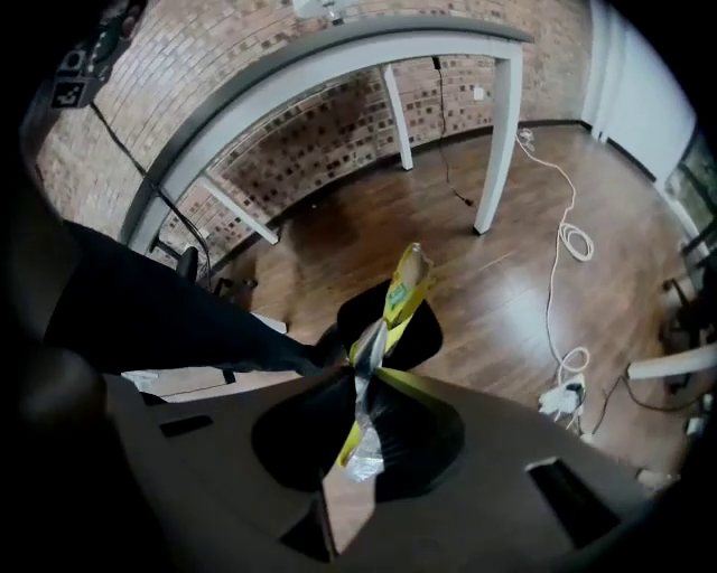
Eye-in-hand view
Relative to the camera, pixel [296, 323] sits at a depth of 0.813m.
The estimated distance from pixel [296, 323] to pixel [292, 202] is 0.887m.
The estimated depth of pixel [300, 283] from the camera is 0.912m.
